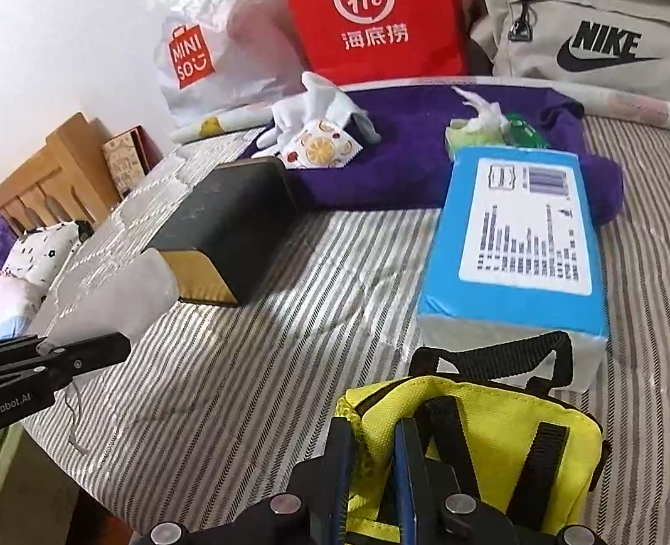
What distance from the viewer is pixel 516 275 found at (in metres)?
0.165

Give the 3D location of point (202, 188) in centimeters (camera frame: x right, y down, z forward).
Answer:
(-11.6, -7.5, 32.0)

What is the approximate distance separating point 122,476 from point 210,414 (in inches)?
3.42

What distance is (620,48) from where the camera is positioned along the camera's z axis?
0.319 m

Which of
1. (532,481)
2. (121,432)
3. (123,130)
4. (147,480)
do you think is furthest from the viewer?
(123,130)

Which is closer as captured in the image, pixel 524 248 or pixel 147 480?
pixel 524 248

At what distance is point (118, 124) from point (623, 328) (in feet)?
3.701

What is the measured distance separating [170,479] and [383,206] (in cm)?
26.4

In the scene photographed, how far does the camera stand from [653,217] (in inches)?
9.49

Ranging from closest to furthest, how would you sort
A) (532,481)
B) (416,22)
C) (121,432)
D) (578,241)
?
(532,481), (578,241), (121,432), (416,22)

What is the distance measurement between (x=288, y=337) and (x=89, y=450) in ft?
0.636

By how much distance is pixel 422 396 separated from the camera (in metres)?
0.117

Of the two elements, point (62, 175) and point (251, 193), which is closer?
point (251, 193)

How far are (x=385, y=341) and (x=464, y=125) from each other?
0.748 feet

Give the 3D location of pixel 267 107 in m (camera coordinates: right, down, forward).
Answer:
(-0.103, -0.247, 0.534)

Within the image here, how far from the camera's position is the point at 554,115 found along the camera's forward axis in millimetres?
321

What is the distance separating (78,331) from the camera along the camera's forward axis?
203mm

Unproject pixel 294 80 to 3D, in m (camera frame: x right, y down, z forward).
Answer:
(-0.070, -0.309, 0.566)

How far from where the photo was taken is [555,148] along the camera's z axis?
1.006 feet

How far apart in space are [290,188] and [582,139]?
0.267m

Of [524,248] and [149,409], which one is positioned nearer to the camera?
[524,248]

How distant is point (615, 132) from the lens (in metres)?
0.342

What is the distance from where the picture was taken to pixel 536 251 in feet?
0.562
